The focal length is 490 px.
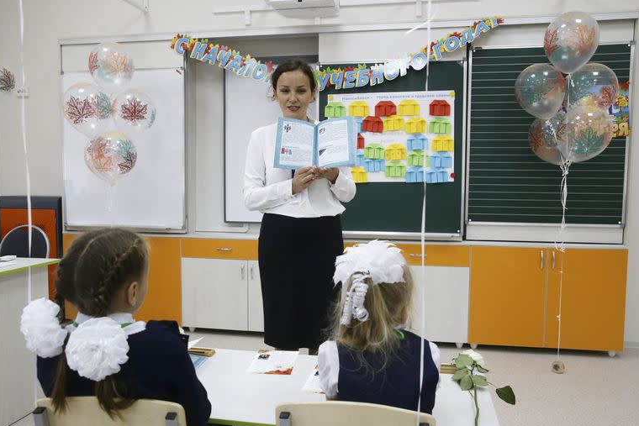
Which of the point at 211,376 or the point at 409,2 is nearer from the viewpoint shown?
the point at 211,376

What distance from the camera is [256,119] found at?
4051mm

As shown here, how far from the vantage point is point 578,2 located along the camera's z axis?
3.42 metres

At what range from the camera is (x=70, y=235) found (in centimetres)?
409

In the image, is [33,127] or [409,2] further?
[33,127]

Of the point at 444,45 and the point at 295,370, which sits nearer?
the point at 295,370

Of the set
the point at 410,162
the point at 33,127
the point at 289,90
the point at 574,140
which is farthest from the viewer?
the point at 33,127

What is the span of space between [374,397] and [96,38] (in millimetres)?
3996

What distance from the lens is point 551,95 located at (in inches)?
118

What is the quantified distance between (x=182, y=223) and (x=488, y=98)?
2.51 m

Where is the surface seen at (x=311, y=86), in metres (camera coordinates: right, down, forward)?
(-0.03, -0.52, 1.99)

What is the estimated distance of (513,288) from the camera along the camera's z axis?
346 centimetres

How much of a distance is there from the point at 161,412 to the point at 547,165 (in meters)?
3.21

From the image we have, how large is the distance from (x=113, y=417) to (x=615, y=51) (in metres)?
3.68

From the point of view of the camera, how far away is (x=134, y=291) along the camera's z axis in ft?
3.87

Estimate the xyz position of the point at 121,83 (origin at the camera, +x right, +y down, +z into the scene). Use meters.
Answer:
(-1.41, -0.92, 3.49)

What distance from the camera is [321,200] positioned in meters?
1.99

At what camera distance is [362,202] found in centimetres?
367

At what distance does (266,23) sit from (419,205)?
184 centimetres

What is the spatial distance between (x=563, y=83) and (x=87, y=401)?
304 cm

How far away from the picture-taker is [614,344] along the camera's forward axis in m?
3.38

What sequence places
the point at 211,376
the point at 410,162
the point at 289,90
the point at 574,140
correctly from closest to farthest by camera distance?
1. the point at 211,376
2. the point at 289,90
3. the point at 574,140
4. the point at 410,162

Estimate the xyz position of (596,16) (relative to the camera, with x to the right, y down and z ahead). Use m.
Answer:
(1.87, -1.33, 3.32)
